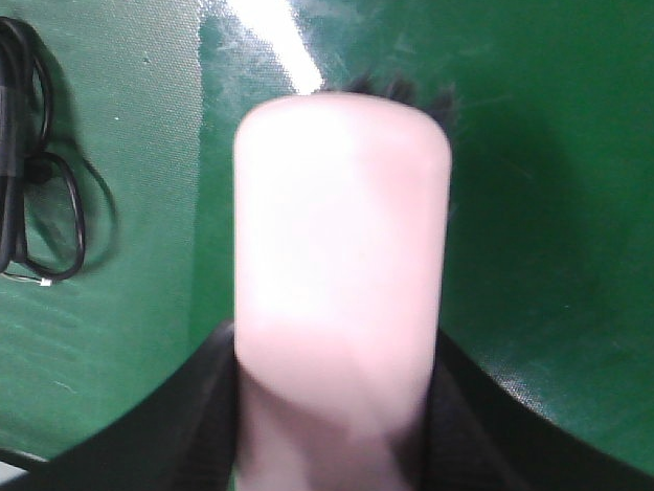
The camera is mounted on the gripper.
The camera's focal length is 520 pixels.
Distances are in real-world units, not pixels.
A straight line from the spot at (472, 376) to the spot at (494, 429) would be 0.017 metres long.
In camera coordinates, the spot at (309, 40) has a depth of 0.198 metres.
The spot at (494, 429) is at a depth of 0.076 metres.
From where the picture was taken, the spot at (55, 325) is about 0.271 metres away.
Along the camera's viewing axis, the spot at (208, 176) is 0.225 metres out.
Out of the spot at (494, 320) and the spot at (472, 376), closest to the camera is the spot at (472, 376).
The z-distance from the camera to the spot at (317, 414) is 0.104 metres.
